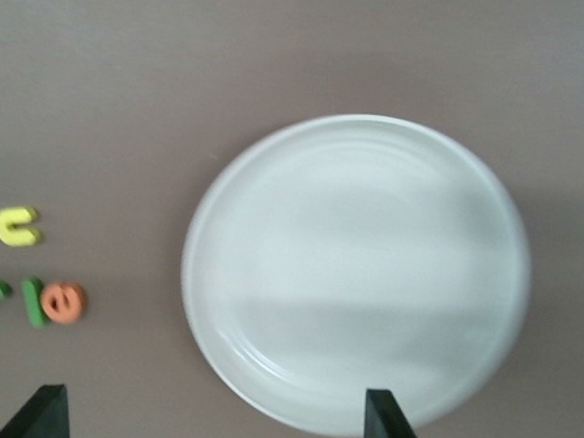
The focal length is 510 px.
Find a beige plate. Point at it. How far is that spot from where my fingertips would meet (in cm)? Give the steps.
Where the fingertips would meet: at (220, 400), depth ≈ 16.4 cm
Beige plate: at (356, 272), depth ≈ 31.5 cm
Forward = object depth - fingertip depth = 31.5 - 16.4 = 15.1 cm
Right of the fingertips ≈ 7.4 cm
Down from the fingertips ≈ -2.5 cm
Distance = sqrt(forward^2 + right^2 + down^2) = sqrt(15.1^2 + 7.4^2 + (-2.5)^2) = 17.0 cm
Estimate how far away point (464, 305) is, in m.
0.31
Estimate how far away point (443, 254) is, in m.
0.31
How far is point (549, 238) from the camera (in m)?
0.31
